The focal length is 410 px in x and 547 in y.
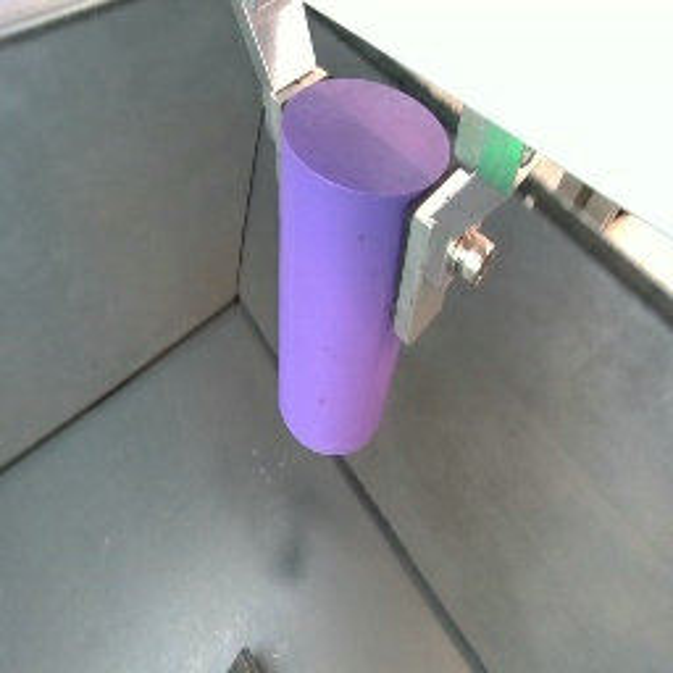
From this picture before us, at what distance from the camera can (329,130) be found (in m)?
0.12

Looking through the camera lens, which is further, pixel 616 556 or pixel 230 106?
pixel 230 106

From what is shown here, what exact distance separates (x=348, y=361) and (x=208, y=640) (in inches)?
8.87

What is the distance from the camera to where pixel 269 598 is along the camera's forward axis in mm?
302

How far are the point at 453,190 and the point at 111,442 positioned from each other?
0.34 metres

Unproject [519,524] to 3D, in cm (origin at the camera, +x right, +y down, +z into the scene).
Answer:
(12.6, 9.2, 27.1)

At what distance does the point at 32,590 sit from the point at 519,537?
0.34 m

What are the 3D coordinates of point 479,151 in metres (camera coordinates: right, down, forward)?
(0.037, -0.034, 0.099)

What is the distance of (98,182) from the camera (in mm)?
338

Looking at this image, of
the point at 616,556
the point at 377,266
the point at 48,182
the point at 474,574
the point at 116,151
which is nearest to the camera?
the point at 377,266

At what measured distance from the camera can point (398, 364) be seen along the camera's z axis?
31.7 centimetres

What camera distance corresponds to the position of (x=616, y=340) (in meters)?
0.25

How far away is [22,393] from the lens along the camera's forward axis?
32.8cm

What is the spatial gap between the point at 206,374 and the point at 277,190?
0.14m

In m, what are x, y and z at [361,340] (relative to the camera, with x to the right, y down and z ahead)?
(0.012, 0.000, 0.146)

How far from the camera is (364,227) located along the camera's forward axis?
4.59 inches

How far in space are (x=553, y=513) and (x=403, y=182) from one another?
0.22 metres

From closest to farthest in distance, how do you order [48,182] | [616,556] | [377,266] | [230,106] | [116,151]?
[377,266] < [616,556] < [48,182] < [116,151] < [230,106]

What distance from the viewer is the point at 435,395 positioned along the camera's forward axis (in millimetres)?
302

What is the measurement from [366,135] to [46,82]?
1.032 feet

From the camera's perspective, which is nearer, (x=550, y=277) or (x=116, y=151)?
(x=550, y=277)

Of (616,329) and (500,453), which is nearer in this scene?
(616,329)

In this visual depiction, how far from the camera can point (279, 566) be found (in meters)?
0.31
